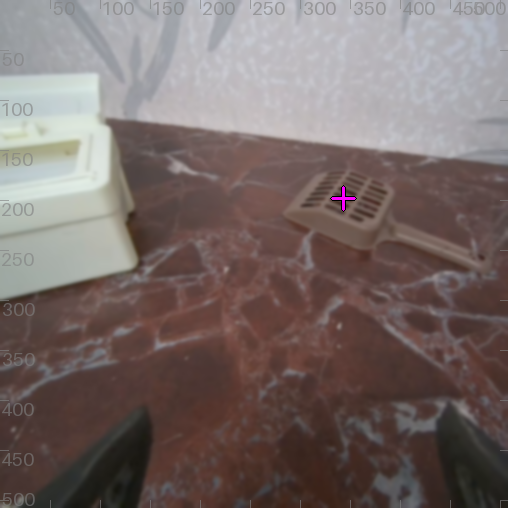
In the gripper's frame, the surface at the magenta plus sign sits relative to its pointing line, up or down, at 0.3 in up.
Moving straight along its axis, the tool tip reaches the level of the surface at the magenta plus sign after 8.6 in.
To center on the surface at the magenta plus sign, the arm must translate right.
